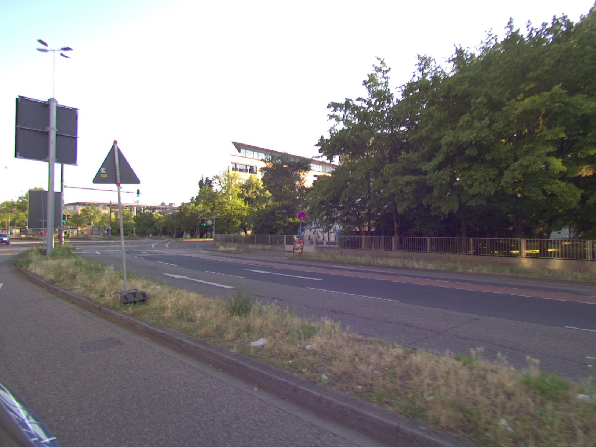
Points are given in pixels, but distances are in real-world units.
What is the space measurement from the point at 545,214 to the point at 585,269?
3.26 m

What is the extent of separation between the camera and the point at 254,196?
5668cm

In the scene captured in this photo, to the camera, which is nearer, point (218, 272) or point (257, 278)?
point (257, 278)

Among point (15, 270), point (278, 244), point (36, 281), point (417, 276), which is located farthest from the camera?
point (278, 244)

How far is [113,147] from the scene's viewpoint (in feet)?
23.0

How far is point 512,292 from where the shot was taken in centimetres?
976

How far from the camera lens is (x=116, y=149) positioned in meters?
7.03

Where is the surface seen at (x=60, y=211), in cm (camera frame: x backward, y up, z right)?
(-2112, 66, -1309)

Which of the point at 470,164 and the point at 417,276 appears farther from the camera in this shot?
the point at 470,164

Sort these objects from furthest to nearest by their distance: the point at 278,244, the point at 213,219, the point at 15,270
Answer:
the point at 213,219 > the point at 278,244 > the point at 15,270

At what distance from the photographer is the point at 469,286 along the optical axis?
10.7 meters

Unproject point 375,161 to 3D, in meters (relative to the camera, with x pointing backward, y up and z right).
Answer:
(-19.69, 3.19, 4.15)

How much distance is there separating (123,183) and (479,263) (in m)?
16.5

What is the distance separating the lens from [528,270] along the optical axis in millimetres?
14357

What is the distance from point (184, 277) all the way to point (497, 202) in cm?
1403

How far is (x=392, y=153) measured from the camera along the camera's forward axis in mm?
22801

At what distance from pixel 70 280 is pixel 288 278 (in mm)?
6326

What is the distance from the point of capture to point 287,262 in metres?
21.5

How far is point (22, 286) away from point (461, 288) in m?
12.0

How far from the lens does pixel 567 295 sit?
908cm

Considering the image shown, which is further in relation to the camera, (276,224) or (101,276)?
(276,224)

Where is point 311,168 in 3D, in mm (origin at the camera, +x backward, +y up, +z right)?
(-35921, 5206, 1313)

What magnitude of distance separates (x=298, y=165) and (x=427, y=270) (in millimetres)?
19584
